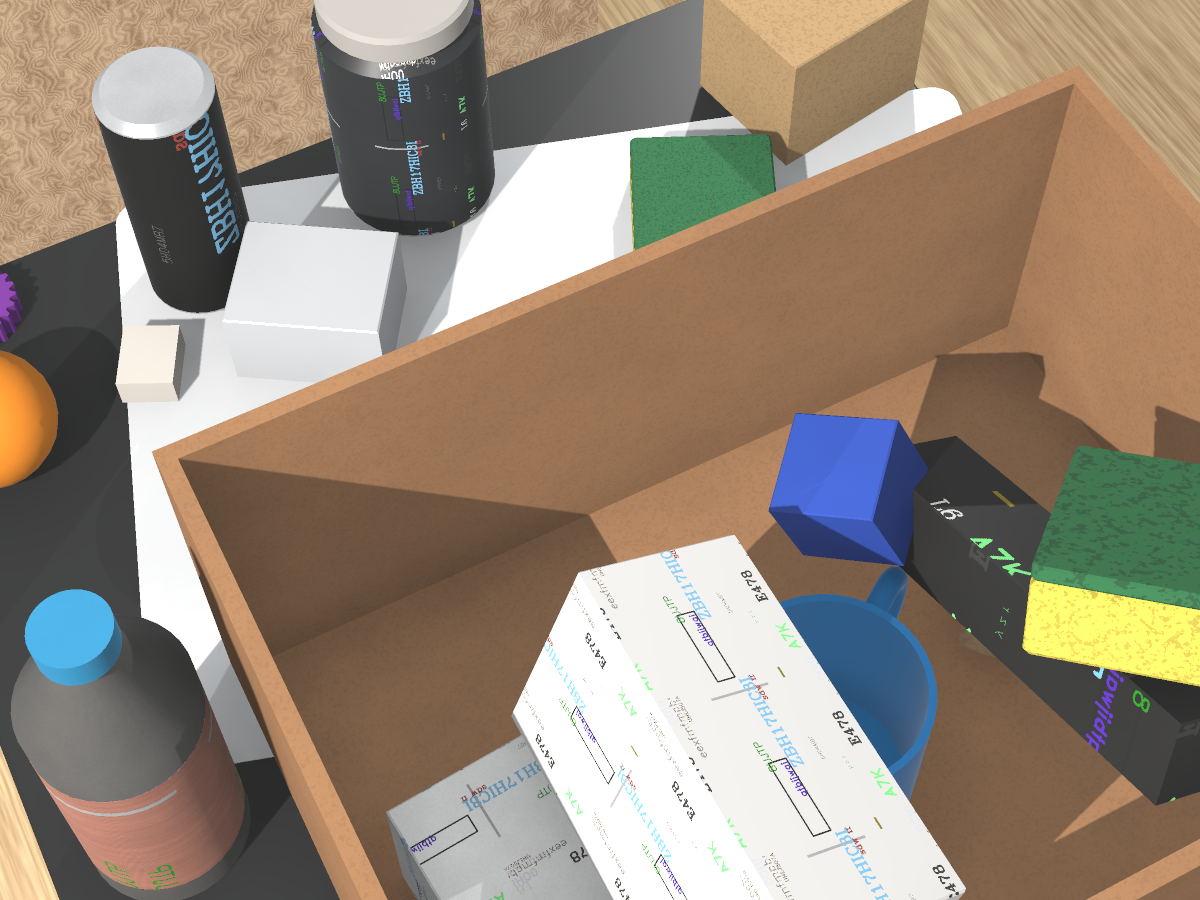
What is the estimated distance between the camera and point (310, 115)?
142.0cm

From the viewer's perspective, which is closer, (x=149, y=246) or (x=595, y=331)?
(x=595, y=331)

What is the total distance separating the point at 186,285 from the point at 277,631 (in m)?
0.188

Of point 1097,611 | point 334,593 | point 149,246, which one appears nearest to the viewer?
point 1097,611

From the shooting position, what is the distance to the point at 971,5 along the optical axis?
1.928 metres

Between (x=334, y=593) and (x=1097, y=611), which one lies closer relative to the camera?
(x=1097, y=611)

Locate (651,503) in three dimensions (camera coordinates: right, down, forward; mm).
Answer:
(23, 24, 901)

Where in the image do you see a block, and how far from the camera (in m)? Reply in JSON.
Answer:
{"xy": [150, 363], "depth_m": 0.929}

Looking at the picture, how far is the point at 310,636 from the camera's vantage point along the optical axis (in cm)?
86.4

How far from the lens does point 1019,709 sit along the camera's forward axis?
844mm

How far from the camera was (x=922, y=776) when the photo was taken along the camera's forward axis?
829 mm

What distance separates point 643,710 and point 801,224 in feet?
0.740

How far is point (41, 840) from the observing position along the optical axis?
2.696 ft

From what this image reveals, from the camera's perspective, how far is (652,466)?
0.891 m

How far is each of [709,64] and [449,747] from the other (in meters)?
0.386

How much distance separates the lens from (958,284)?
2.936 ft

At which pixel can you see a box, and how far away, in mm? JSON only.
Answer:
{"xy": [313, 300], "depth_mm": 911}

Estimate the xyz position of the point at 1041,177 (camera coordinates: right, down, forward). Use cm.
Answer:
(18.8, -11.6, 85.6)

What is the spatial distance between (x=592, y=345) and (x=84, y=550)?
0.264m
